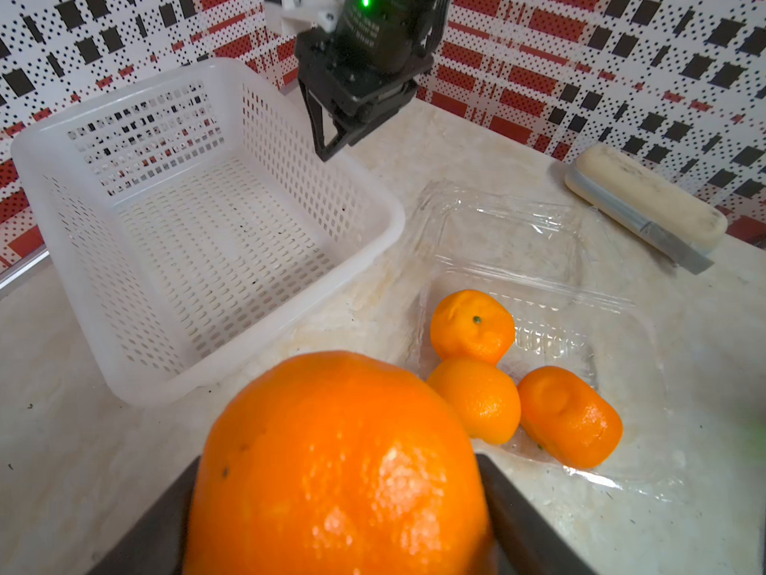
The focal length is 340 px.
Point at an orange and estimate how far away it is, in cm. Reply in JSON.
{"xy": [339, 494], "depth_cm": 6.3}
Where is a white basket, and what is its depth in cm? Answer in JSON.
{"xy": [202, 229], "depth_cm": 42.1}
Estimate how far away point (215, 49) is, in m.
0.501
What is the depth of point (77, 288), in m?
0.263
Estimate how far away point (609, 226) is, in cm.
43.7
